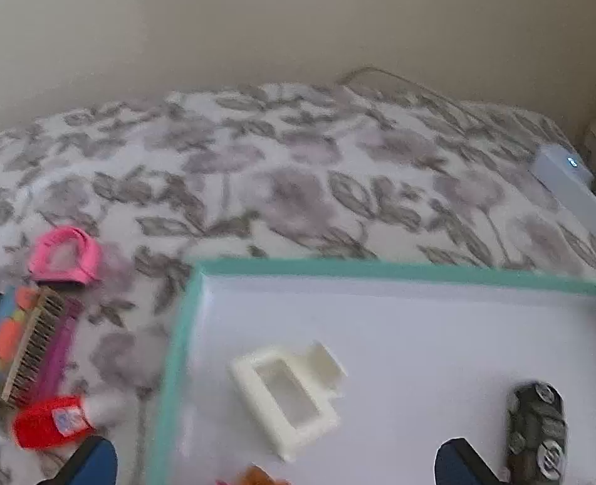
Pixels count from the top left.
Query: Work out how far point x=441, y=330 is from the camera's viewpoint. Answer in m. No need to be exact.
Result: It's about 0.22 metres away.
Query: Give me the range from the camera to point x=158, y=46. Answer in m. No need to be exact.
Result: Its depth is about 0.43 metres.
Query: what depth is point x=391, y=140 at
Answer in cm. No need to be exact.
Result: 36 centimetres or so.
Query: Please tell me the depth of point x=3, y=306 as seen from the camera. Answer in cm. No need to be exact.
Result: I'd estimate 21 centimetres.
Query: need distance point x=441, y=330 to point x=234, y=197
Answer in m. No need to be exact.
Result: Around 0.18 metres, point to point.
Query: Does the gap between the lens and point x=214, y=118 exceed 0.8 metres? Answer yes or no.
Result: no
